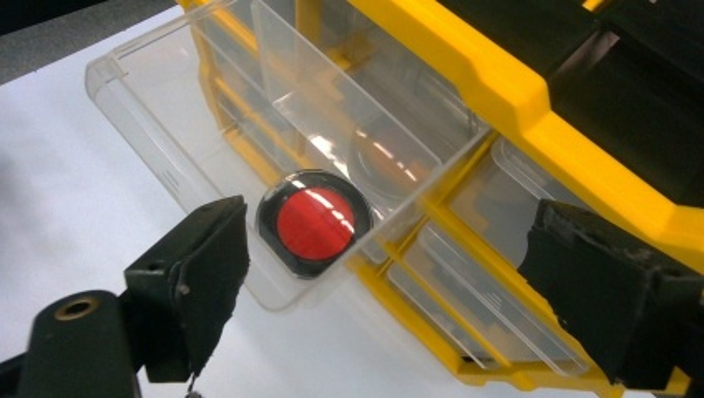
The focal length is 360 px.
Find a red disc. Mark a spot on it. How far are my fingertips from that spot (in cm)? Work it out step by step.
Where the fingertips would meet: pixel (379, 219), depth ≈ 11.2 cm
Red disc: pixel (316, 216), depth ≈ 19.0 cm
Ahead = object depth - fingertip depth = 19.0 - 11.2 = 7.8 cm
Right of the fingertips ≈ -2.7 cm
Down from the fingertips ≈ 0.3 cm
Distance = √(ahead² + right² + down²) = √(7.8² + (-2.7)² + 0.3²) = 8.3 cm
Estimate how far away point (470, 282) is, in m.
0.215
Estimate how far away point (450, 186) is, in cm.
19.1
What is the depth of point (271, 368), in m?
0.360
